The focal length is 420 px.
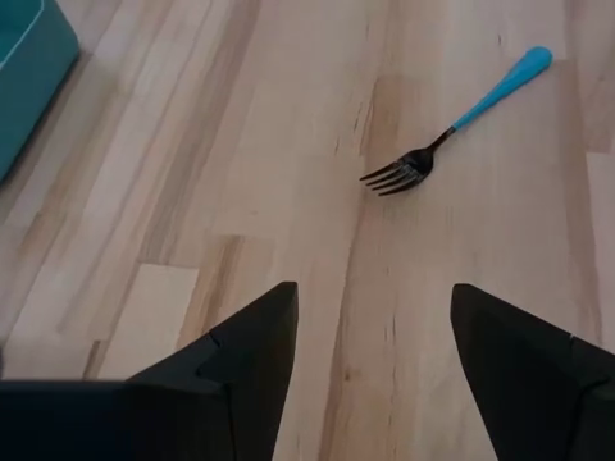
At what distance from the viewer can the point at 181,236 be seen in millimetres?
279

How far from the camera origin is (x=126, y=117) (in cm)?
33.8

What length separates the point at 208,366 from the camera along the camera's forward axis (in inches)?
2.51

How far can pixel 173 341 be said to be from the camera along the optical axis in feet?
0.82

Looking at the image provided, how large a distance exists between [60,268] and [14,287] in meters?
0.03

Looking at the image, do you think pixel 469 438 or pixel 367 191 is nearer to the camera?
pixel 469 438

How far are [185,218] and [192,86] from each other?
120mm

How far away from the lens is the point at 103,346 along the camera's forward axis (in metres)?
0.26

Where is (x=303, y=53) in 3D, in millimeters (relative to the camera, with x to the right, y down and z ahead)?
(-3, -141, 332)

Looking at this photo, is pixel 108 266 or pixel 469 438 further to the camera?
pixel 108 266

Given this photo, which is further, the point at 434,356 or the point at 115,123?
the point at 115,123

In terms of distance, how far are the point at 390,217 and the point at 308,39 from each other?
17.6cm

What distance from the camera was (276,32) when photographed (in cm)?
34.8

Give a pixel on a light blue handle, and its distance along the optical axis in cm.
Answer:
[456, 126], 26.9 cm

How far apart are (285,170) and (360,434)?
6.66 inches

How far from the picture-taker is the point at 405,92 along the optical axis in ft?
0.96

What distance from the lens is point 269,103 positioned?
0.32 m

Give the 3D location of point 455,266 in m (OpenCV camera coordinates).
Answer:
(0.086, 0.021, 0.233)
